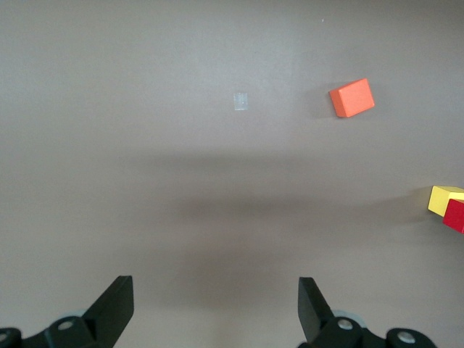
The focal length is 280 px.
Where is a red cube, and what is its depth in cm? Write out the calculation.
Location: (453, 219)
Edges: (453, 199), (453, 228)
Apparent size = 228 - 199 = 29 px
Real size: about 5.1 cm
Depth = focal length * real size / apparent size = 280 * 5.1 / 29 = 49.2 cm
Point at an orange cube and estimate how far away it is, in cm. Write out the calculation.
Location: (351, 98)
Edges: (347, 84), (357, 113)
Apparent size = sqrt((357 - 347)^2 + (113 - 84)^2) = 31 px
Real size: about 5.2 cm
Depth = focal length * real size / apparent size = 280 * 5.2 / 31 = 47.0 cm
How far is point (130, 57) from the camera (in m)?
0.490
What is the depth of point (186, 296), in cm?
60.9
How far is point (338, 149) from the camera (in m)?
0.532
